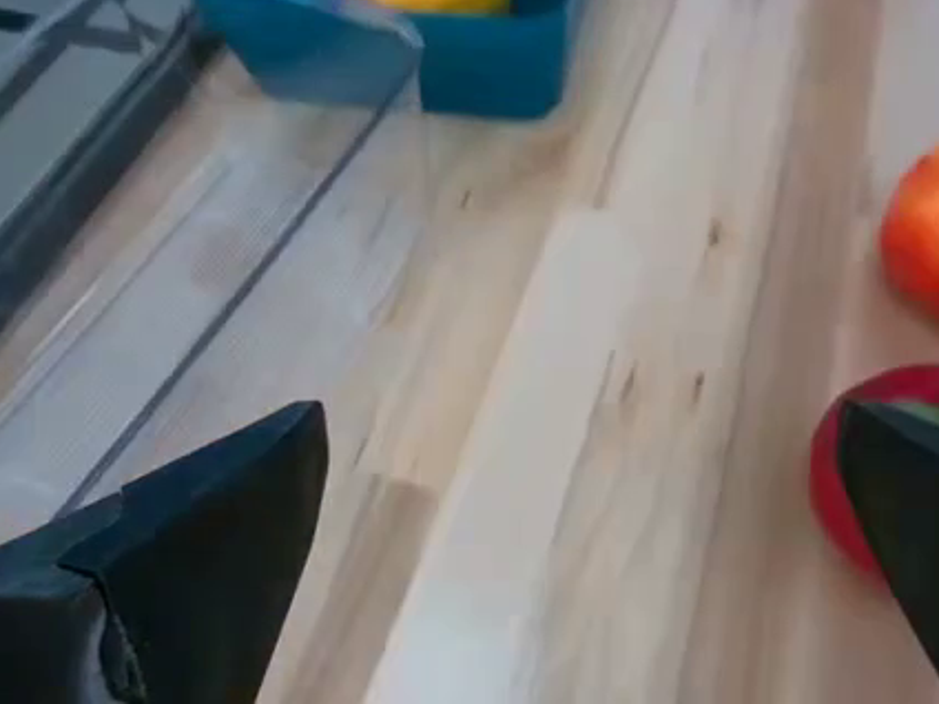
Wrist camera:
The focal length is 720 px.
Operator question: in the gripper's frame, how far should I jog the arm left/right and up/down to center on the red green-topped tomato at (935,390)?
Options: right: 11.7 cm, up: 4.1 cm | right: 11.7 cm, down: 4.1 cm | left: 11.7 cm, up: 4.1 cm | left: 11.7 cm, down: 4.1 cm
right: 11.7 cm, down: 4.1 cm
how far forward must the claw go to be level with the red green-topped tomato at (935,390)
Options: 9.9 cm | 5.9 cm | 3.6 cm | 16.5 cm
9.9 cm
